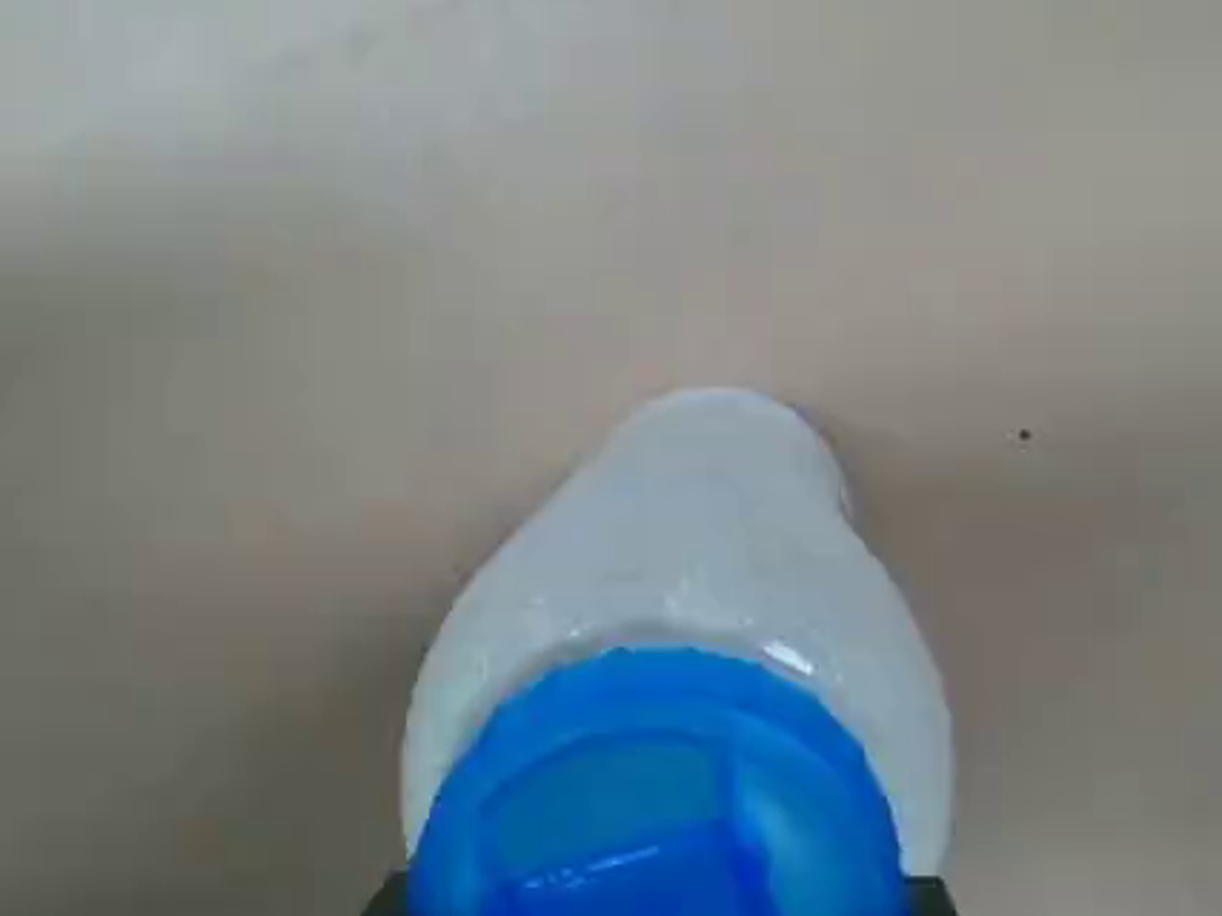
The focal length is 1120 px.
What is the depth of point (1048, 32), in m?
0.336
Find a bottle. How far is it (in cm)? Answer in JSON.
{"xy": [679, 731], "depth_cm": 13.2}
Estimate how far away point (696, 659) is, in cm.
13.8
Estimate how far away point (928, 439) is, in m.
0.366
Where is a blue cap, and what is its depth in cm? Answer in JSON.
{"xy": [659, 885], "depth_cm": 12.6}
